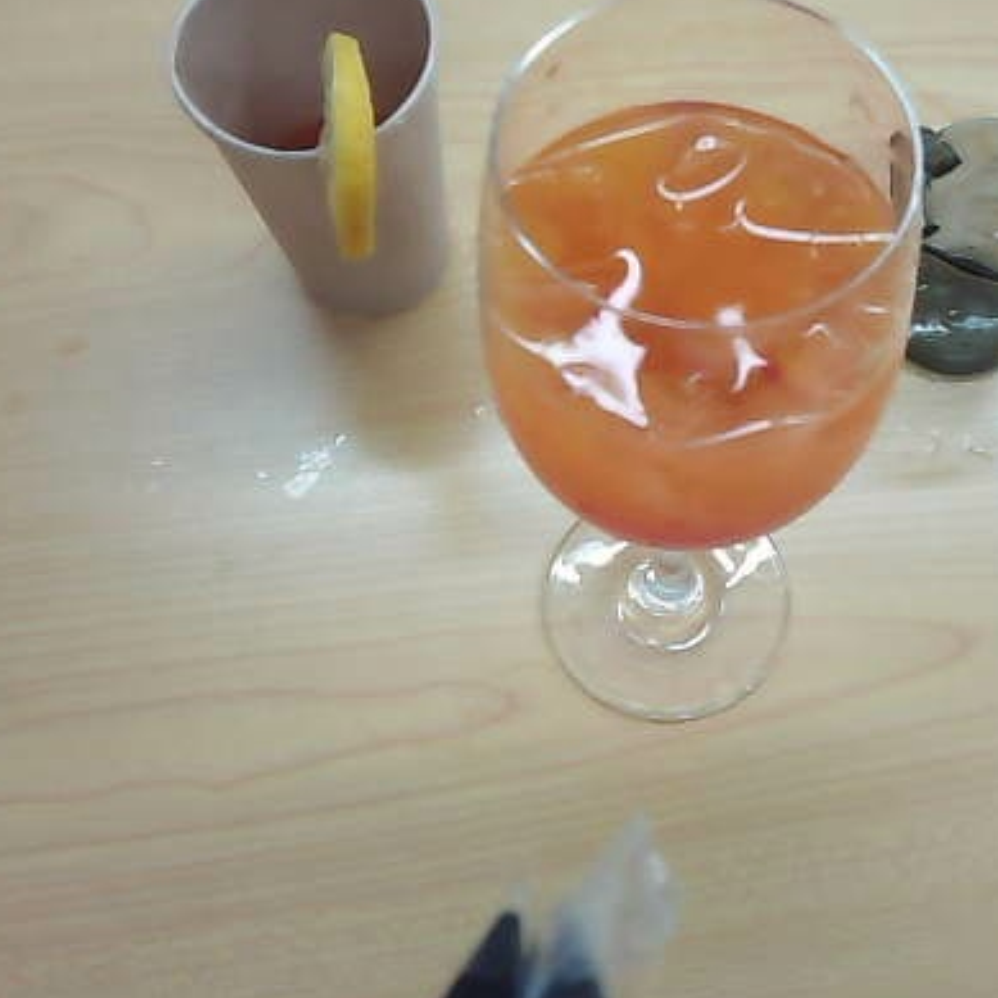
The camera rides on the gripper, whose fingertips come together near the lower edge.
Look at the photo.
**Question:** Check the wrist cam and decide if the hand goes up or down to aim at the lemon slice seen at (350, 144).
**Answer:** up

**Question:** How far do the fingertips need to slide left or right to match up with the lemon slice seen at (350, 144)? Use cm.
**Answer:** left: 6.3 cm

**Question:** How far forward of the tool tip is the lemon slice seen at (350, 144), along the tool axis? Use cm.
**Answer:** roughly 21.7 cm

